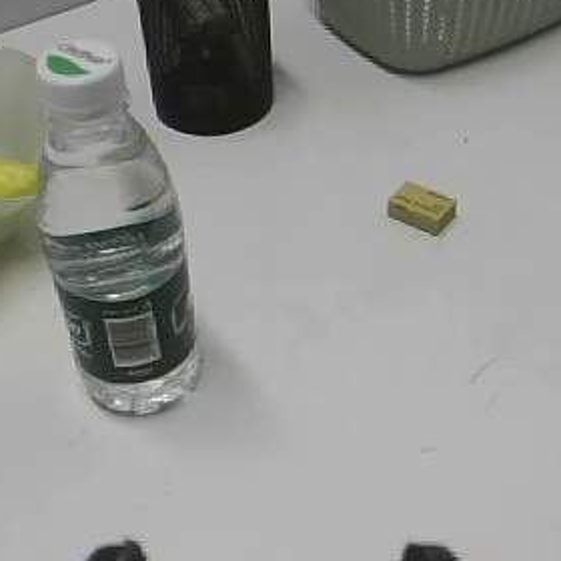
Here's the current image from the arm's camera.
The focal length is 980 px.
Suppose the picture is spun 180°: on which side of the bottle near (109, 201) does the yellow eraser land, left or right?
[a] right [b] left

[b]

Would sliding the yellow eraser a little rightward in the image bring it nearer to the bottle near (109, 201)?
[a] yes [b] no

[b]

